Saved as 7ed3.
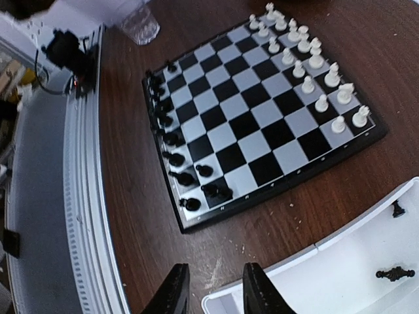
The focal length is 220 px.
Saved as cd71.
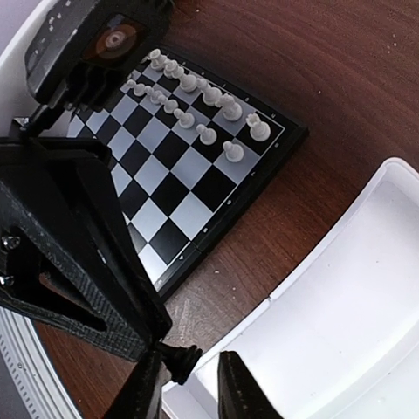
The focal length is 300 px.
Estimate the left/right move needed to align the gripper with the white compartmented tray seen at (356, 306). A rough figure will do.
right 131 mm
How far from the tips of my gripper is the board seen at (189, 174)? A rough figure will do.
roughly 200 mm
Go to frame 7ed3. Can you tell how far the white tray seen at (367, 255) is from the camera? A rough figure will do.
roughly 187 mm
